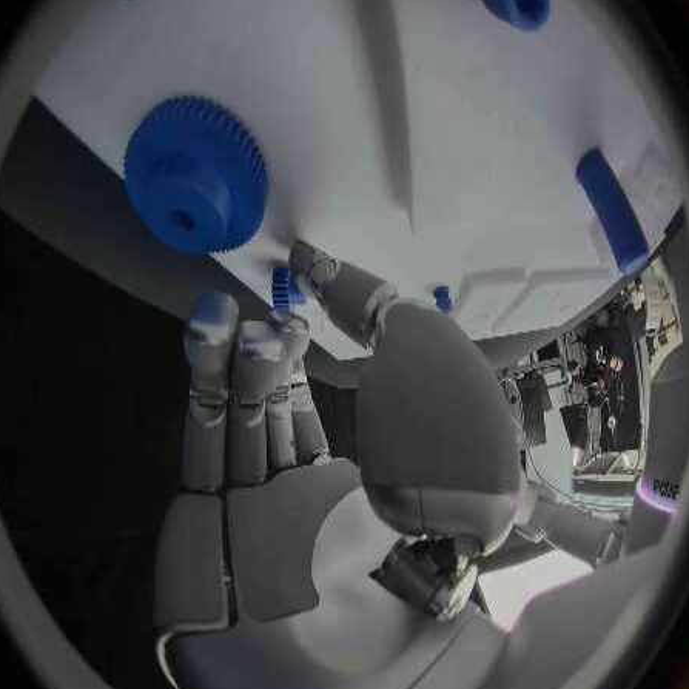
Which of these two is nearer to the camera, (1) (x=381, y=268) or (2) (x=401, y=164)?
(2) (x=401, y=164)

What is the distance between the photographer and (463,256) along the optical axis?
0.390ft

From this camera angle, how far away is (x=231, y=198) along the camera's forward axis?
64mm

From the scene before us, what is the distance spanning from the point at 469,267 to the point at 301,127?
12.7 cm

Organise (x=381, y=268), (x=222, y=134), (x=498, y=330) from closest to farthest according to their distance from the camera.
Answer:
(x=222, y=134), (x=381, y=268), (x=498, y=330)

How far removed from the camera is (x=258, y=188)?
6.5 cm

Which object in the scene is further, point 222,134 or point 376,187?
point 376,187

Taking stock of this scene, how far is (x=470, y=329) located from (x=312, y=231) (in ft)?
0.671

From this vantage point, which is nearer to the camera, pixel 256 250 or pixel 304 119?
pixel 304 119

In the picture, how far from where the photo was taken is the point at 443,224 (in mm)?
82

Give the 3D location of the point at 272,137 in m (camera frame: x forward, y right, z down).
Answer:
(0.057, -0.025, -0.059)

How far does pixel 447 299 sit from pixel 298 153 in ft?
0.430

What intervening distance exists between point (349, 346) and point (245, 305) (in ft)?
0.448

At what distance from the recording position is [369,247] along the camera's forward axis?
113mm

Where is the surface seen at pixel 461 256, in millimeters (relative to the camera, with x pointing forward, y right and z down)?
(119, 76, -45)

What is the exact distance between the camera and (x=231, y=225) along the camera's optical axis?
7.6 cm

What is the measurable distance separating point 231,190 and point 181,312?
16.9 centimetres

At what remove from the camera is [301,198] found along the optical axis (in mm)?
82

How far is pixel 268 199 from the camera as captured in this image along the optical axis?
0.081 m

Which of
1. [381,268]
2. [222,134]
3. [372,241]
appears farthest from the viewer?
[381,268]

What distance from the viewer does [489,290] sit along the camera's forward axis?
0.138 m

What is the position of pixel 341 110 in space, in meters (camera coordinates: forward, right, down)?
(0.051, 0.000, -0.061)

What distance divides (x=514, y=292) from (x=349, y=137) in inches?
6.36
